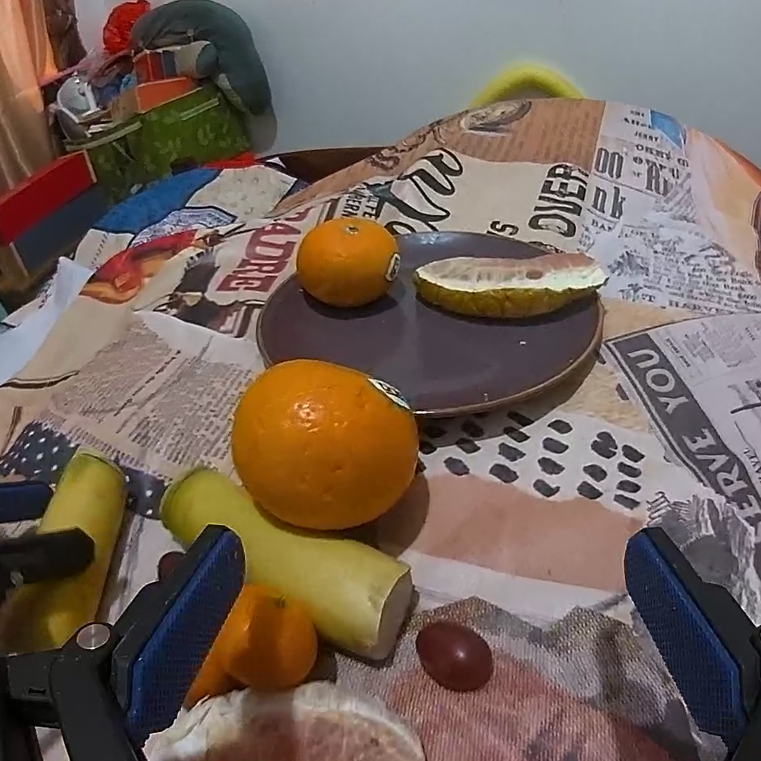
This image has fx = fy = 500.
Question: With x increasing rightward in the image, would sorting the list [the big orange at (324, 444), the yellow melon slice at (510, 286)] by descending x leave it unchanged?
Answer: No

Question: I want a half-size crop that excludes the yellow melon slice at (510, 286). Which half do I discard, left or right?
Answer: Right

Question: If this image were projected onto a thin translucent screen, which side of the dark red grape at (454, 658) would the big orange at (324, 444) seem to be on, left or right, to someone standing beside the projector?
Answer: Left

Question: Which direction, right or left in the image, do you nudge the dark red grape at (454, 658) to move it farther from the peeled pomelo wedge at (302, 760)?
Answer: Right

